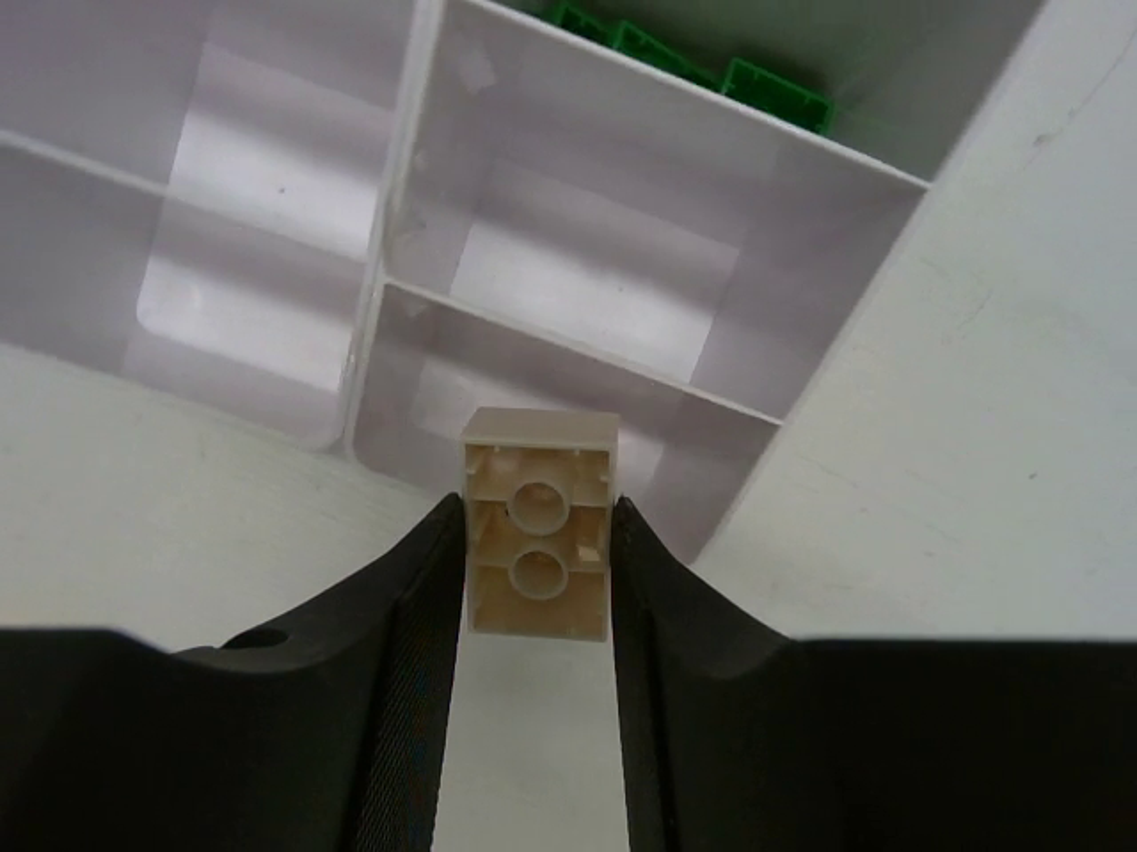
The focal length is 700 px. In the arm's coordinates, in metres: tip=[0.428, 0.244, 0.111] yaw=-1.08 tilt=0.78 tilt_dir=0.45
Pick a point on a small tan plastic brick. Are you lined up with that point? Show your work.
Small tan plastic brick: at (539, 483)
Spot straight below the gripper: (539, 513)
Offset right in the picture ≈ -0.001 m
Offset up in the picture ≈ 0.007 m
Picture right, in the arm's axes = (cos(yaw), sin(yaw)) = (cos(-1.08), sin(-1.08)) = (0.471, -0.882)
Picture up, in the arm's axes = (-sin(yaw), cos(yaw)) = (0.882, 0.471)
Move = offset right × picture right + offset up × picture up = -0.001 × (0.471, -0.882) + 0.007 × (0.882, 0.471) = (0.006, 0.004) m
Target = tip + move = (0.428, 0.244) + (0.006, 0.004) = (0.434, 0.248) m
Length of the move = √(0.006² + 0.004²) = 0.007 m
Lined up (within 0.02 m)? 0.007 < 0.02, so yes
